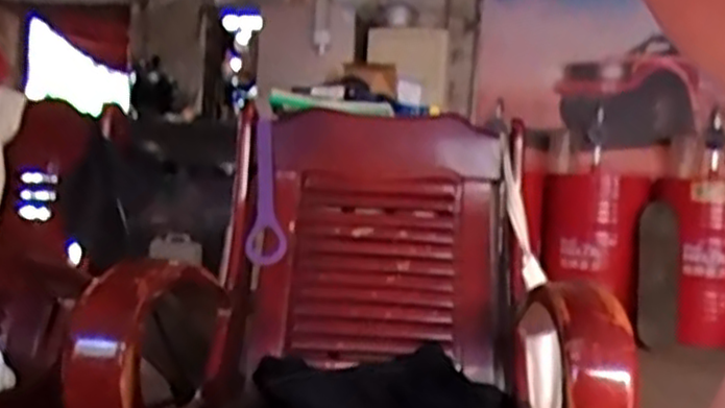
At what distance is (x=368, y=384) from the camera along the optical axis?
1.561 metres

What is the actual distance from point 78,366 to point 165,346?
0.755 m

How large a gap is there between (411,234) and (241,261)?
0.348 metres

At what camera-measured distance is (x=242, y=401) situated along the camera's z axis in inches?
56.72

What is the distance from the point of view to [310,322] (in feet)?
4.934

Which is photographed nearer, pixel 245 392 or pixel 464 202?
pixel 245 392

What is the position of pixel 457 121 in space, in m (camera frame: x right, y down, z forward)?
(0.206, -0.179, 1.689)

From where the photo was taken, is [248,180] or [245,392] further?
[248,180]

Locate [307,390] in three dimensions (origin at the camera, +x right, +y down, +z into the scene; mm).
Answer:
(-108, 364, 1517)

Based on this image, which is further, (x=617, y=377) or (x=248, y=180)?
(x=248, y=180)

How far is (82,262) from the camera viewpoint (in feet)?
5.163

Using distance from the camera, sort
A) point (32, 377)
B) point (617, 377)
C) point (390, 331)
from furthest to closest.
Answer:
point (390, 331) → point (32, 377) → point (617, 377)

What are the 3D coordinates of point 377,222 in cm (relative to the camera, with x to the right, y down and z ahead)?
(3.0, 3.9, 160.7)

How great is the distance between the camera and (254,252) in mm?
1566

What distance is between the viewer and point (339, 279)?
1552 mm

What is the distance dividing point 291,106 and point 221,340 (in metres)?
0.574

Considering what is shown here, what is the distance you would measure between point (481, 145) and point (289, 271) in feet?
1.557

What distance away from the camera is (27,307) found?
1473 mm

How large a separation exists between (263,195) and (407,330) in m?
0.415

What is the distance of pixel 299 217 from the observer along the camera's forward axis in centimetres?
162.0

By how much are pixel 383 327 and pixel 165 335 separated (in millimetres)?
520

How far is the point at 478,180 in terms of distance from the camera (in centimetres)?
160.8

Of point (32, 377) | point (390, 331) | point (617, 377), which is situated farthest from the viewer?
point (390, 331)
